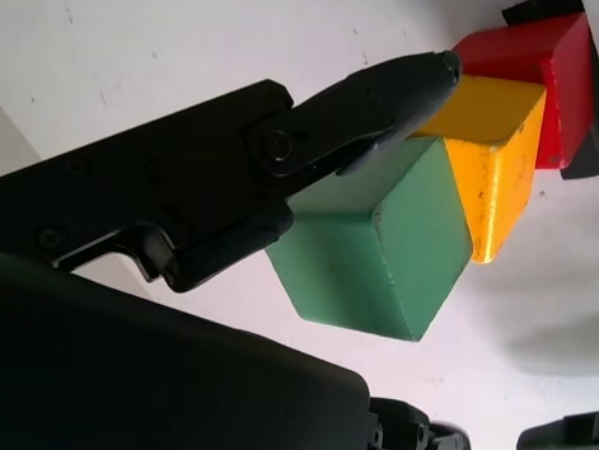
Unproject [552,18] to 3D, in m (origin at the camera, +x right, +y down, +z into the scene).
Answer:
(0.103, -0.084, 0.201)

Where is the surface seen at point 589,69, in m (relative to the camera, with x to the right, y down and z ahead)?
(0.120, -0.065, 0.203)

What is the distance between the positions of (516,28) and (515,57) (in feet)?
0.123

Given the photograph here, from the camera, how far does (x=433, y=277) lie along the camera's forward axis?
154mm

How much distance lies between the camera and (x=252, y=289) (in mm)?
488

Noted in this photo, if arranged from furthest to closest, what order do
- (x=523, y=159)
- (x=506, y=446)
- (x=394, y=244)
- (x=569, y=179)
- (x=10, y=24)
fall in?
(x=10, y=24) → (x=506, y=446) → (x=569, y=179) → (x=523, y=159) → (x=394, y=244)

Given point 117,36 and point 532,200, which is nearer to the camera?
point 532,200

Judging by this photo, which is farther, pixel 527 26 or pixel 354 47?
pixel 354 47

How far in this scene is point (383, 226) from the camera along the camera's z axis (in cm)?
13.3

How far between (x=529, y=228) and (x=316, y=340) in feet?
0.831

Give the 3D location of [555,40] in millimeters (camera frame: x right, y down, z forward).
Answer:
(92, -66, 178)

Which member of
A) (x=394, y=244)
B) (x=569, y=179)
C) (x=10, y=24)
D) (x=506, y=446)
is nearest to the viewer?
(x=394, y=244)

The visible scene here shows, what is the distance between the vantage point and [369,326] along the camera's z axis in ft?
0.510

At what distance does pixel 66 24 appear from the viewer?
42.7 cm

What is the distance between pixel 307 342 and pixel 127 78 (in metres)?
0.282

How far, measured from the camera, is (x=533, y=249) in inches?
10.73

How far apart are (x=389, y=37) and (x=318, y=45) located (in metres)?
0.045

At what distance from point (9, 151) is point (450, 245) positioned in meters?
0.628

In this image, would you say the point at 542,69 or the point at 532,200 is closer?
the point at 542,69

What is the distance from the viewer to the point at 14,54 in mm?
516

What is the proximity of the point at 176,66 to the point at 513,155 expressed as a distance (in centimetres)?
27.7

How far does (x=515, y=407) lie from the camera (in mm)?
358

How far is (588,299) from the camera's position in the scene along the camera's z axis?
270mm
